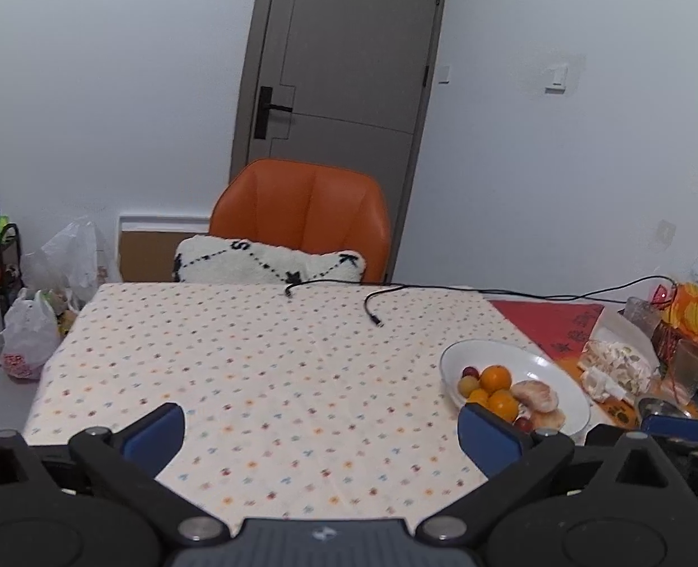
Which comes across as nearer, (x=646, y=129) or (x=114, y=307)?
(x=114, y=307)

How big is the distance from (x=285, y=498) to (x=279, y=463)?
0.136ft

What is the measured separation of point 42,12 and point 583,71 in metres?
2.071

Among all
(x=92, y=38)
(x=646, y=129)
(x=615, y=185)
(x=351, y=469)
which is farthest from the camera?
(x=92, y=38)

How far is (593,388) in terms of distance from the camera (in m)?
0.534

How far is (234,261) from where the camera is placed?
97.8cm

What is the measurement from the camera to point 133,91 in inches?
56.74

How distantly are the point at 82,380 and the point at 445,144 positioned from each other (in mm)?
1725

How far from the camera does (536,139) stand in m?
1.249

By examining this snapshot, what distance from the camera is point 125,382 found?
39.3 cm

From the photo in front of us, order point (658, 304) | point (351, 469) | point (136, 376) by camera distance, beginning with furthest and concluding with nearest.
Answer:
point (658, 304), point (136, 376), point (351, 469)

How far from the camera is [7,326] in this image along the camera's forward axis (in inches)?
45.21

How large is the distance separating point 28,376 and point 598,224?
199.8 cm

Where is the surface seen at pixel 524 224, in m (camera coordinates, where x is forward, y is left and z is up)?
(1.325, -0.596, 0.204)

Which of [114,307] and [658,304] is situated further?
[658,304]

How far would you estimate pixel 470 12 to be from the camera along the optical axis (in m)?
1.514

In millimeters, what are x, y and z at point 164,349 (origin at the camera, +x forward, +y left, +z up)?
(465, 223, -79)

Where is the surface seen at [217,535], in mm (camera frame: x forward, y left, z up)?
(55, 20, -40)

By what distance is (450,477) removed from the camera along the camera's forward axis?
1.189ft

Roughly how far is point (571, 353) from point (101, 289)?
80.1 cm

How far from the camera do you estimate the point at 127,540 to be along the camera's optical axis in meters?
0.048

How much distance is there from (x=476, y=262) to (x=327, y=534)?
1.592 metres

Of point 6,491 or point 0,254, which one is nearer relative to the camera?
point 6,491
